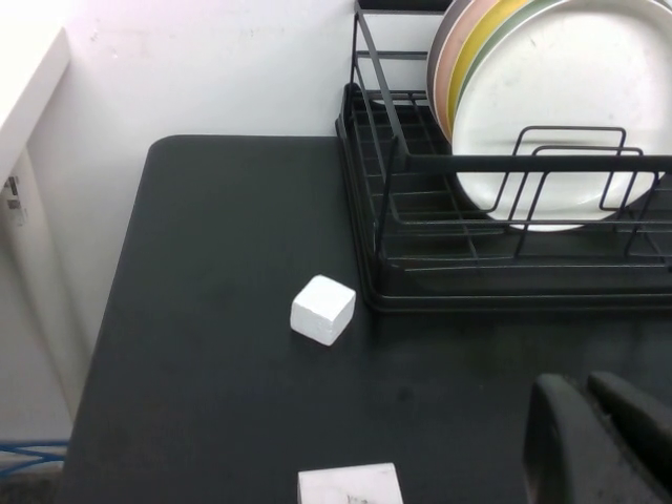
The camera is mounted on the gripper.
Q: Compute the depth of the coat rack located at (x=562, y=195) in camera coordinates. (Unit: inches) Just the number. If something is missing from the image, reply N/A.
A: N/A
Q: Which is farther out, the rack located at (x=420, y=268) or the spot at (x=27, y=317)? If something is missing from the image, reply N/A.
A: spot at (x=27, y=317)
